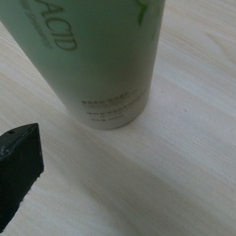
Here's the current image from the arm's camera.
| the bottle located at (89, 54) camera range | 9.4 centimetres |
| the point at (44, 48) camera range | 9.3 centimetres |
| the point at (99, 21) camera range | 7.8 centimetres |
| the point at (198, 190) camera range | 16.4 centimetres |
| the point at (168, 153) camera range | 17.6 centimetres |
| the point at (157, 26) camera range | 10.5 centimetres |
